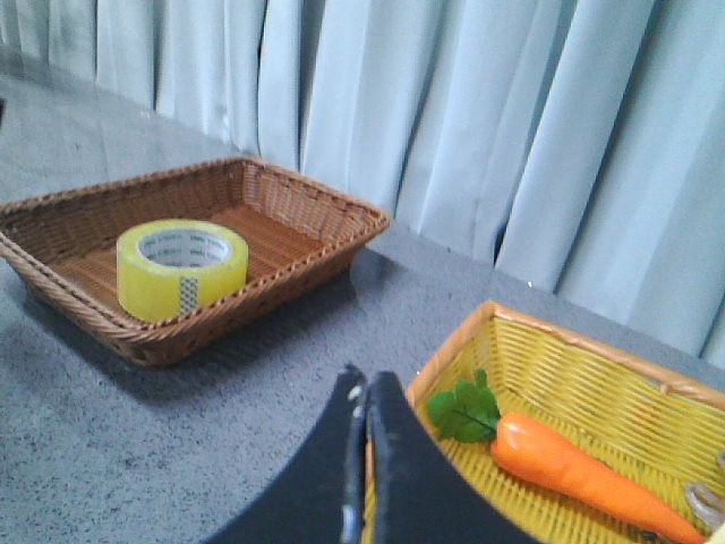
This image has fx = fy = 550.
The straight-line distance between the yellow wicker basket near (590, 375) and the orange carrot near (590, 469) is 10 cm.
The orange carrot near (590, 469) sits 37 cm from the camera.
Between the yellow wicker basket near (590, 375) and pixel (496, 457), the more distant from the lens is the yellow wicker basket near (590, 375).
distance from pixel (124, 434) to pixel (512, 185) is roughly 48 cm
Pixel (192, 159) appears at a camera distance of 86 cm.
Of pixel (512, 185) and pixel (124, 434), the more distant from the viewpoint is pixel (512, 185).
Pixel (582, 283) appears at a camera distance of 66 cm.
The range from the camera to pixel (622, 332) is 62 cm.
